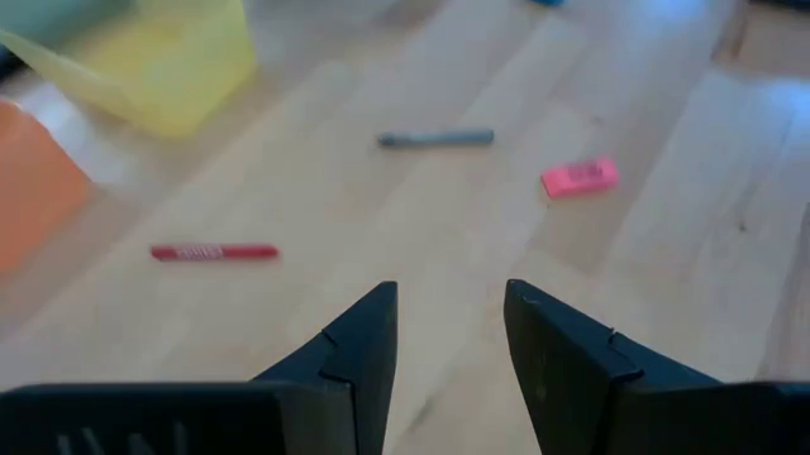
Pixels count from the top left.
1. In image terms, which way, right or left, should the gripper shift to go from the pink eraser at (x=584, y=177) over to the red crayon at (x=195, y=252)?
left
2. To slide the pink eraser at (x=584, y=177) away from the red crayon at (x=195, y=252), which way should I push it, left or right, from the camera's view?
right
